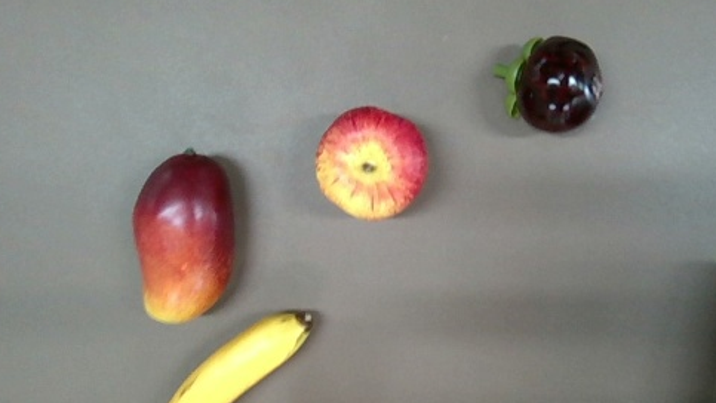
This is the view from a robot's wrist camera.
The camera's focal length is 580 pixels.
Query: If a crop mistakenly cut the dark maroon fruit located at (555, 82) out of the photo, which half was kept, right or left?
1: right 2: left
Result: 2: left
Query: With y measured upward from the image's bottom edge, is the y of the dark maroon fruit located at (555, 82) less than the y of the banana located at (267, 342)?
1: no 2: yes
Result: 1: no
Query: Suppose a pointer is wrongly resting on the banana located at (267, 342) instead of the dark maroon fruit located at (555, 82). To fix it, should it slide left or right in the picture?
1: right 2: left
Result: 1: right
Query: If pixel rows were numbered from the bottom of the photo upward, which of the apple located at (372, 153) or the banana located at (267, 342) would sit on a lower-numbered row?
1: the banana 2: the apple
Result: 1: the banana
